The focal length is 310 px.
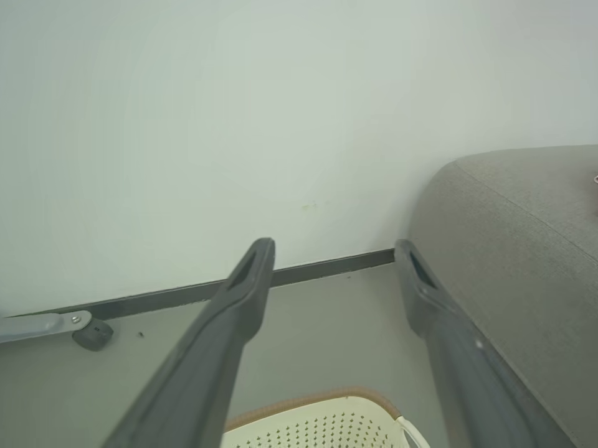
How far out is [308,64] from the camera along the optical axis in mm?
499

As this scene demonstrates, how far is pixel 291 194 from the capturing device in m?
0.623

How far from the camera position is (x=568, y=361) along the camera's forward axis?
0.356 meters

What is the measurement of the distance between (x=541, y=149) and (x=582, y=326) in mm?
438

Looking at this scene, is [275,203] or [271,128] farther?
[275,203]

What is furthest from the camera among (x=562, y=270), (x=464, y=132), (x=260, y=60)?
(x=464, y=132)

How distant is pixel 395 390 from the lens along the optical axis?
0.530 m

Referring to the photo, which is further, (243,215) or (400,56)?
(243,215)

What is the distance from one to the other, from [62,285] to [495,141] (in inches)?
37.93

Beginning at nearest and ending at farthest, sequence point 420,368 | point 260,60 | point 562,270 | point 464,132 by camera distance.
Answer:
point 562,270, point 260,60, point 420,368, point 464,132

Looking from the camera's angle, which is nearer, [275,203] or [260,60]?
[260,60]

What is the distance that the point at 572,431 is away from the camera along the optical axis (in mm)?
354

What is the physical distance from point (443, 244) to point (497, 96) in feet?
1.129

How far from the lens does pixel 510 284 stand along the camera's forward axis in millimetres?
438

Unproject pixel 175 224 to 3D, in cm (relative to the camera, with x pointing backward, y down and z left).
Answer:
(-59.6, 0.2, 23.0)

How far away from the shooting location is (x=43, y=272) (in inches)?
22.85

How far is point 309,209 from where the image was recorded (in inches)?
25.76

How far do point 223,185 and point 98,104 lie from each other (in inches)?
8.43

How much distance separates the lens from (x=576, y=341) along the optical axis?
1.138ft

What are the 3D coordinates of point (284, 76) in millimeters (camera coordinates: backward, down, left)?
(-501, -237, 22)

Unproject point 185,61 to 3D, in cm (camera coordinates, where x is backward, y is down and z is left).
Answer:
(-46.1, -23.4, 16.1)

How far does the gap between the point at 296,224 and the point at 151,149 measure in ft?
0.992

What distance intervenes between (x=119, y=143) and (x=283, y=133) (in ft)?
0.848
